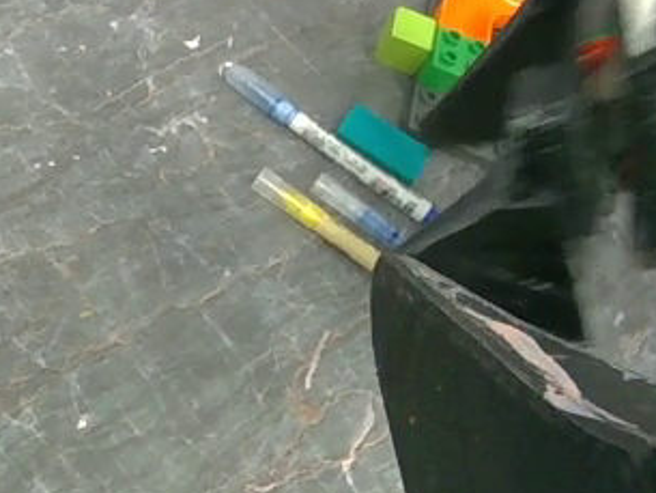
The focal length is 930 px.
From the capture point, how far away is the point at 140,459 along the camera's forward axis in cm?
40.6

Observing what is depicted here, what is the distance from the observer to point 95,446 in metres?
0.400

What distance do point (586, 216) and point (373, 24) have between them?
0.309 metres

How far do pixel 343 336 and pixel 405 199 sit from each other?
8.7 cm

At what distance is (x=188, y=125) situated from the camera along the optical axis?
49.1 centimetres

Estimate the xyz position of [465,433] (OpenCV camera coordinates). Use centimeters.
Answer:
(1.5, 2.2, 11.9)

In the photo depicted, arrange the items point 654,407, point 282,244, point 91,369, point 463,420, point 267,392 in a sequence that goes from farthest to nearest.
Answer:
1. point 282,244
2. point 267,392
3. point 91,369
4. point 463,420
5. point 654,407

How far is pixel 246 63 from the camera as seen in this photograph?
1.725 ft

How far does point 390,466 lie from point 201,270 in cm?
12.5

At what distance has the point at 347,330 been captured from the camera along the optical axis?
18.71 inches

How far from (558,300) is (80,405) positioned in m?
0.203

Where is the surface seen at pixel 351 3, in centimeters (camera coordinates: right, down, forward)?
(1.3, -14.9, 57.7)

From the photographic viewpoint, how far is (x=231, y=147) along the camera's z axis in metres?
0.496

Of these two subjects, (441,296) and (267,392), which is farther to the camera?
(267,392)

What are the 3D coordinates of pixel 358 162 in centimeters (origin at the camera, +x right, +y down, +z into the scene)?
(1.4, -4.5, 51.1)

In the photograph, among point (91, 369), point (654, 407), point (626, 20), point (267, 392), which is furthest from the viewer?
point (267, 392)

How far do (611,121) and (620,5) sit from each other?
3.3cm

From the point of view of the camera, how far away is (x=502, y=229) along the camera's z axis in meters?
0.317

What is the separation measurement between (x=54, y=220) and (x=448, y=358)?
0.348m

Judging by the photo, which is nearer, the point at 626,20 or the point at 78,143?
the point at 626,20

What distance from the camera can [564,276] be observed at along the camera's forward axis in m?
0.323

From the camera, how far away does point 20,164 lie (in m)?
0.442

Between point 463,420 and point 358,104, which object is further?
point 358,104
